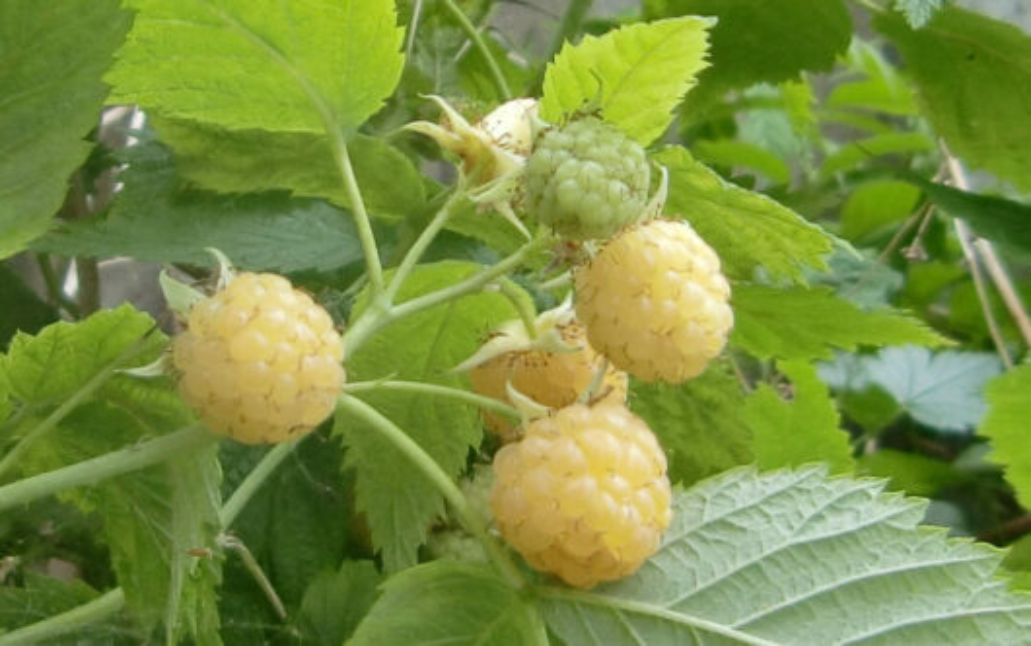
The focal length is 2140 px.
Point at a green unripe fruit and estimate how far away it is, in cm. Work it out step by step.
Position in the image: (586, 179)
Edges: (528, 178), (648, 181)
Span in the image = √((648 − 528)² + (181 − 178)²) = 120 px
Real span ≈ 1.2 cm
Distance from the camera = focal length × real span / span in the image = 2140 × 1.2 / 120 = 21.4 cm
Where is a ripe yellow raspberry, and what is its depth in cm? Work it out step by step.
Position in the image: (582, 493)
Edges: (532, 565), (637, 417)
Span in the image = √((637 − 532)² + (565 − 417)²) = 181 px
Real span ≈ 1.8 cm
Distance from the camera = focal length × real span / span in the image = 2140 × 1.8 / 181 = 21.3 cm
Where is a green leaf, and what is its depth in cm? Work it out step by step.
Position in the image: (207, 222)
Edges: (43, 238), (355, 238)
Span in the image = 355 − 43 = 312 px
Real span ≈ 4.3 cm
Distance from the camera = focal length × real span / span in the image = 2140 × 4.3 / 312 = 29.5 cm
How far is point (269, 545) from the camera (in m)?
0.308
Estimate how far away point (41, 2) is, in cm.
23.4
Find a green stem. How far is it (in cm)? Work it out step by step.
Position in the image: (438, 483)
Edges: (349, 395), (524, 586)
Span in the image = √((524 − 349)² + (586 − 395)²) = 259 px
Real span ≈ 2.7 cm
Distance from the camera = focal length × real span / span in the image = 2140 × 2.7 / 259 = 22.3 cm
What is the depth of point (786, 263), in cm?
25.7
